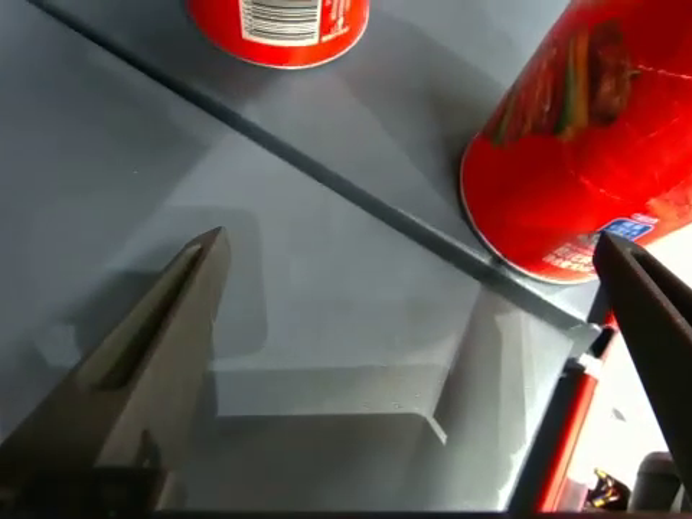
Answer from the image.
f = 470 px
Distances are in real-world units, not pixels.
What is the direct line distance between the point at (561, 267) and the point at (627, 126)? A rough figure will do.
6 centimeters
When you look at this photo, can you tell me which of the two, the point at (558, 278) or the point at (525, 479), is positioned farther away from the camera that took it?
the point at (558, 278)
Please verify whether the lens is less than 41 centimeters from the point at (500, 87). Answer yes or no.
yes
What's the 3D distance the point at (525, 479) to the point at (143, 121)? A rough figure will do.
17 centimeters
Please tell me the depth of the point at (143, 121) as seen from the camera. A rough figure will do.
17 centimeters
